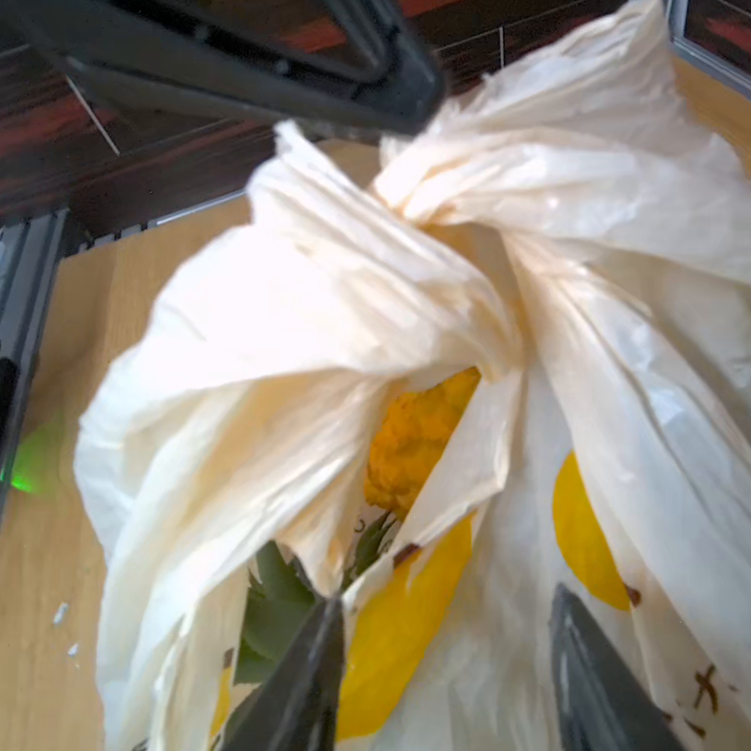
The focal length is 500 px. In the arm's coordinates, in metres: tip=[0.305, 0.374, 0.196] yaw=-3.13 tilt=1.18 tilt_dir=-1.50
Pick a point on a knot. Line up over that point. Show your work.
Knot: at (445, 204)
Where the gripper would land: (488, 733)
Gap right in the picture ≈ 0.007 m (as if seen from straight overhead; perspective puts the point's pixel left of the landing spot)
Gap up in the picture ≈ 0.060 m
Picture right, in the arm's axes = (cos(yaw), sin(yaw)) = (cos(-3.13), sin(-3.13)) = (-1.000, -0.012)
Picture up, in the arm's axes = (-sin(yaw), cos(yaw)) = (0.012, -1.000)
Move = gap right × picture right + gap up × picture up = 0.007 × (-1.000, -0.012) + 0.060 × (0.012, -1.000) = (-0.006, -0.060) m
Target = tip + move = (0.305, 0.374) + (-0.006, -0.060) = (0.299, 0.314) m
Distance to move = √((-0.006)² + (-0.060)²) = 0.060 m
Lined up to begin with (within 0.02 m)? 0.060 ≥ 0.02, so no
